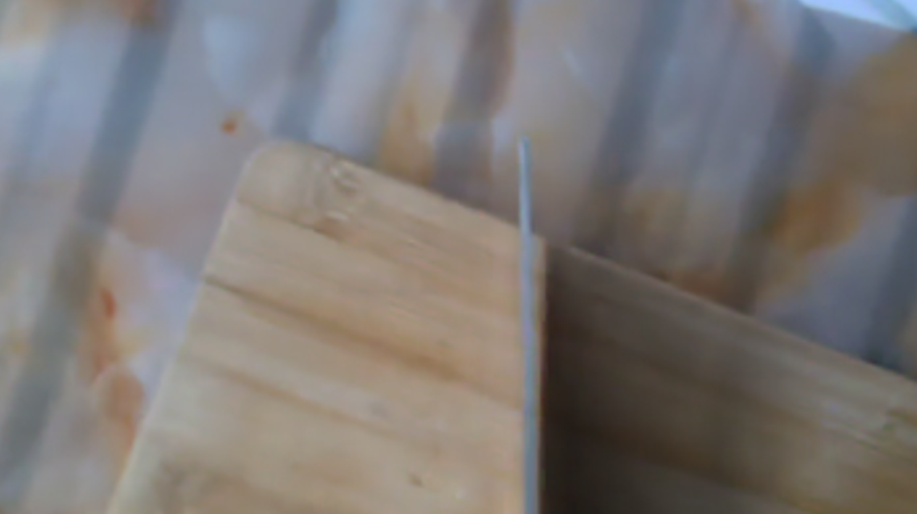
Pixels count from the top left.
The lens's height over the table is 30 centimeters.
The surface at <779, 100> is 0 centimeters above the table.
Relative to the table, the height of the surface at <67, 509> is 0 centimeters.
